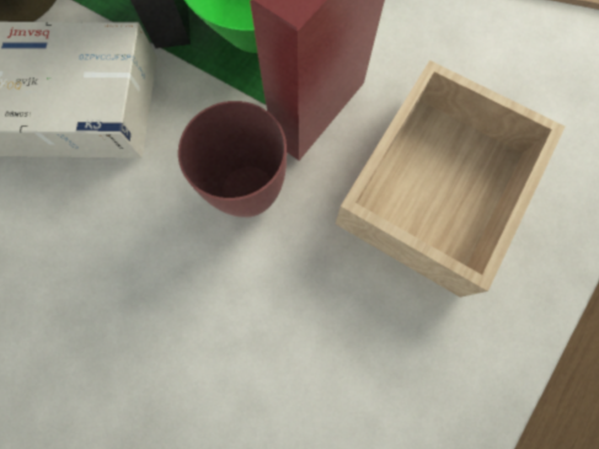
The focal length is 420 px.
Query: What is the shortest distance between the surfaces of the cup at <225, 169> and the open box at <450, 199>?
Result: About 3 cm
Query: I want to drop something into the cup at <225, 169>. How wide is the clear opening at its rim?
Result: About 5 cm
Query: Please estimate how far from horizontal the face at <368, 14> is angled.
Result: About 90°
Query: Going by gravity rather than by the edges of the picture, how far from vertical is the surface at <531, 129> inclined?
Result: About 0°
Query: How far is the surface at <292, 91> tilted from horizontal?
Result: About 90°
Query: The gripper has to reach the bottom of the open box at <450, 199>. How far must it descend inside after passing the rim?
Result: About 3 cm
